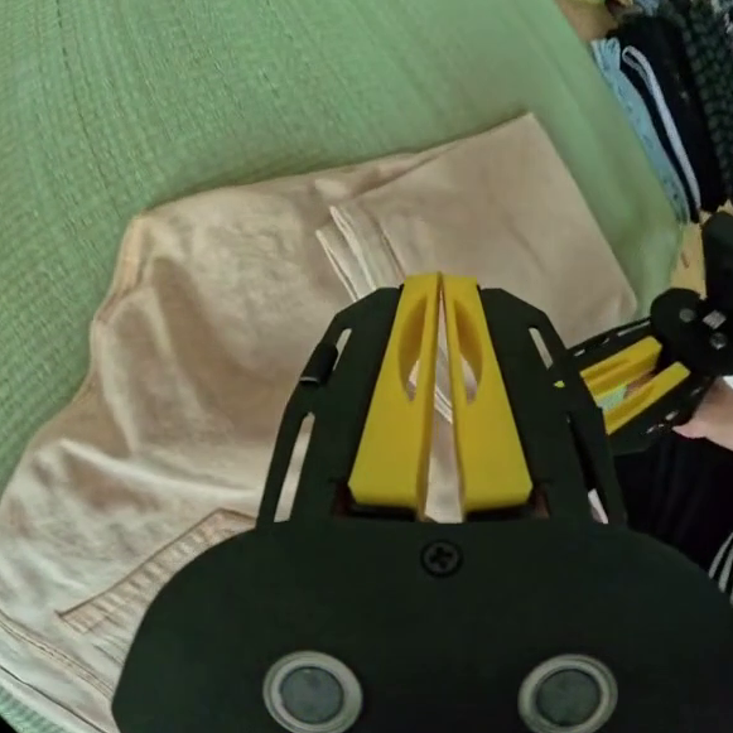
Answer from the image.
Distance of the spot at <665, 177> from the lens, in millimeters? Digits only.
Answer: 387
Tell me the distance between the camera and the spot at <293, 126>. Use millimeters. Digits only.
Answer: 173
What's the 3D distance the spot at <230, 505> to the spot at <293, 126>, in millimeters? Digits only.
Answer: 202
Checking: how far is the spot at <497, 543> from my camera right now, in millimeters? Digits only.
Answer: 53
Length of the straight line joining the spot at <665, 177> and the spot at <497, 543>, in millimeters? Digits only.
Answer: 666
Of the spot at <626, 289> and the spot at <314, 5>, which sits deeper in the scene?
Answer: spot at <626, 289>
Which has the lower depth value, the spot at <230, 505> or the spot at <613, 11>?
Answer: spot at <230, 505>
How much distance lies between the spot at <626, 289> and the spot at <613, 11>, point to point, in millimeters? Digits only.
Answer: 744
